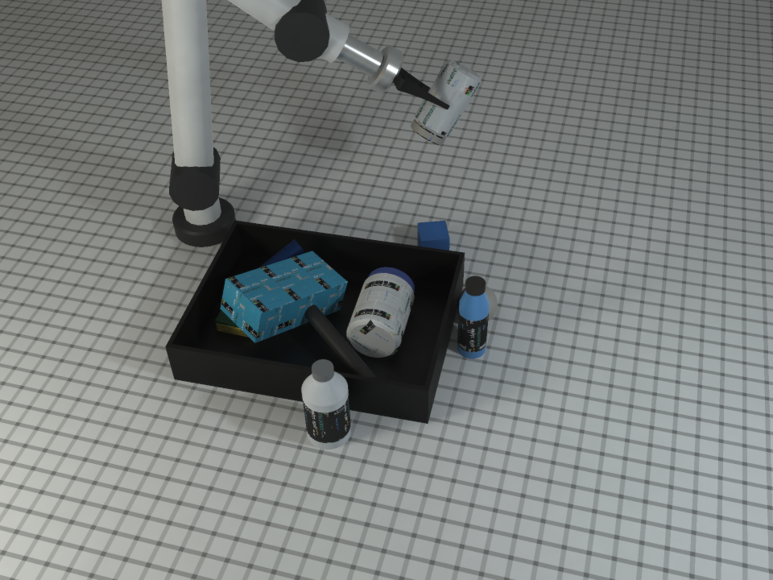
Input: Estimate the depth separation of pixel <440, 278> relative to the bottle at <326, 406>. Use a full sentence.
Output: From the camera, pixel <440, 278> is more distant than the bottle at <326, 406> by 0.30 m.
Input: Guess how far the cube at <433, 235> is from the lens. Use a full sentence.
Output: From the lens, the cube at <433, 235> is about 1.59 m away.
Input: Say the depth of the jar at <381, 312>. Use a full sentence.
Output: The estimated depth of the jar at <381, 312> from the camera is 1.41 m.
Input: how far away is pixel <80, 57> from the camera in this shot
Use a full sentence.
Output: Pixel <80, 57> lies at roughly 2.14 m from the camera.
